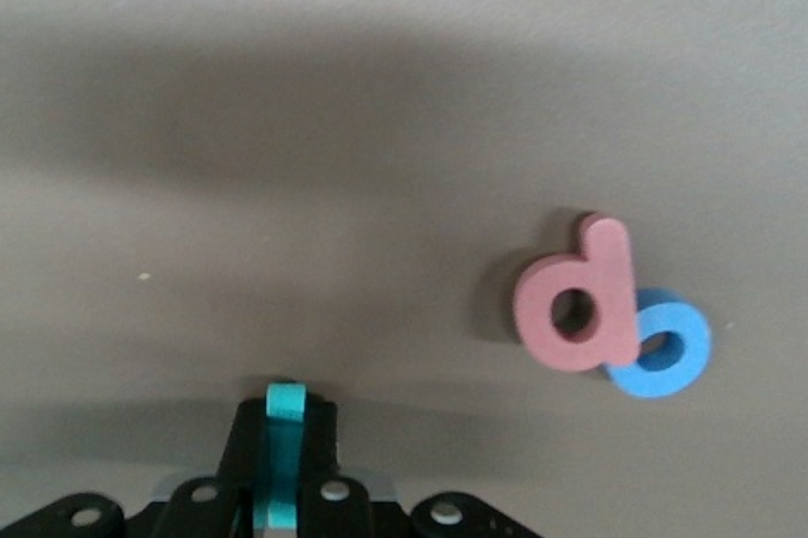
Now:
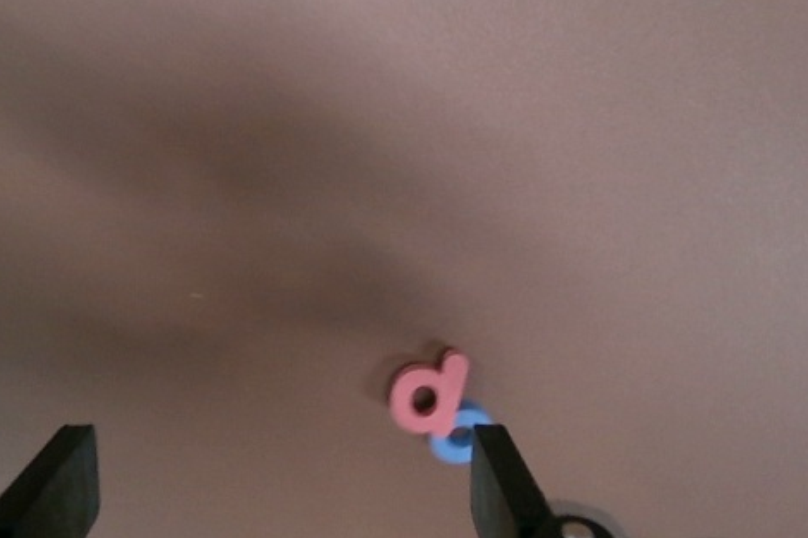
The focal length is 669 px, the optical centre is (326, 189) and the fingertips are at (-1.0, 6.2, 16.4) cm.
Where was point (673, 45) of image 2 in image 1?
out of view
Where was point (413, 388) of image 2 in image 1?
[549, 300]
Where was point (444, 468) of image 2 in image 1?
[651, 410]
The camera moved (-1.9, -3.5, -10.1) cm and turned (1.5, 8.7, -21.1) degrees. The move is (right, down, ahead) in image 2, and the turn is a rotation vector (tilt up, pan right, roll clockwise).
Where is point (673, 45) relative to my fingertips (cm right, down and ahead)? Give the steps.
Match in image 1: out of view, so can't triangulate
Depth by eye ~ 22.5 cm
Right of the camera = (x - centre x) * depth / focal length = (673 - 326) * 22.5 / 669 = 11.7 cm
Down from the camera = (y - centre y) * depth / focal length = (45 - 189) * 22.5 / 669 = -4.8 cm
From the fingertips = (right, down, depth) - fingertips = (11.7, -4.8, 22.5) - (-1.0, 6.2, 16.4) = (12.7, -11.0, 6.1) cm
Between the fingers? no
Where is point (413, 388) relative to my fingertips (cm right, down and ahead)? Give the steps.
Match in image 1: (549, 300)
Lens distortion: small
Corrected for the turn = (549, 300) rotated by (-1.5, -8.7, 21.1) degrees = (388, 367)
Shift in x = 388 - 413 = -25 px
Pixels from centre = 388 - 326 = 62 px
Depth = (focal length * move right - pixels from centre * move ahead) / shift = (669 * (-1.9) - 62 * (-10.1)) / (-25) = (-1271.1 - (-626.2)) / (-25) = -644.9 / (-25) = 25.8 cm
Right of the camera = (x - centre x) * depth / focal length = (413 - 326) * 25.8 / 669 = 3.4 cm
Down from the camera = (y - centre y) * depth / focal length = (388 - 189) * 25.8 / 669 = 7.7 cm
From the fingertips = (right, down, depth) - fingertips = (3.4, 7.7, 25.8) - (-1.0, 6.2, 16.4) = (4.4, 1.5, 9.4) cm
Between the fingers? no
